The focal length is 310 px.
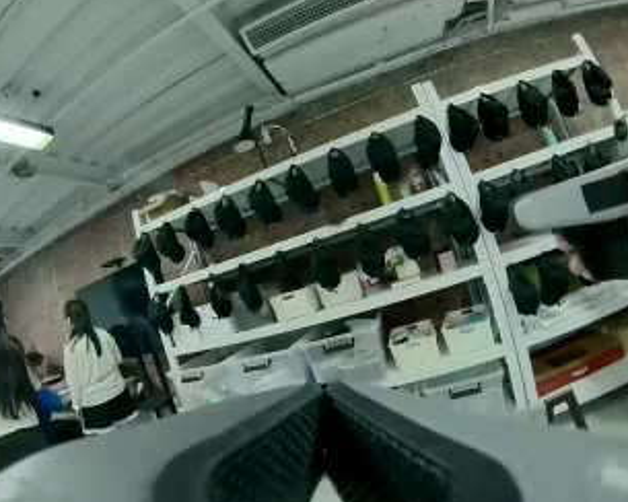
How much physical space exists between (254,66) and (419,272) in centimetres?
163.2

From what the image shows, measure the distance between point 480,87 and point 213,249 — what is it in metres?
2.14

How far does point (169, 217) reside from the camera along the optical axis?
5.967 feet

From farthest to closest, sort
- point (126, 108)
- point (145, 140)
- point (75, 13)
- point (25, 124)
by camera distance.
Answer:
point (145, 140), point (126, 108), point (25, 124), point (75, 13)

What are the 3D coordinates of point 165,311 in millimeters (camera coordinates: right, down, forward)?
(-915, 388, 1810)

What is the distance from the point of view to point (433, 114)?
1.37m

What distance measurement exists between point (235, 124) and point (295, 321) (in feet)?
5.17

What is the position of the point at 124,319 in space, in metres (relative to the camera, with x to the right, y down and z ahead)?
(-1.502, 0.572, 2.236)

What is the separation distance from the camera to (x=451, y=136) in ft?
4.37

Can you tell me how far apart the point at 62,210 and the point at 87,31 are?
8.386 ft

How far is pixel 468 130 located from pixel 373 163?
0.47 m

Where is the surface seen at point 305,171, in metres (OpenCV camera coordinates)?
(-0.046, -0.448, 1.708)

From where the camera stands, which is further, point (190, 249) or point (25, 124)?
point (190, 249)

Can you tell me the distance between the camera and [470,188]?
133.6cm

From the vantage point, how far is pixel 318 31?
157.2 cm

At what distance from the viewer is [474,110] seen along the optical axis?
1.35 metres

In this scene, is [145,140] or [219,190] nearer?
[219,190]

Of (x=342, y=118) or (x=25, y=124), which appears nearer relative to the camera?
(x=25, y=124)

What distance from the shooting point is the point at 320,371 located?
1.58 meters

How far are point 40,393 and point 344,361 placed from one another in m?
2.44

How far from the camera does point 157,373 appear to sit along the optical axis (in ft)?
7.51

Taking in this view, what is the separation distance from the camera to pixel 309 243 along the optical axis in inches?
62.33

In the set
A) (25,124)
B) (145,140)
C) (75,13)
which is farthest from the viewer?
(145,140)
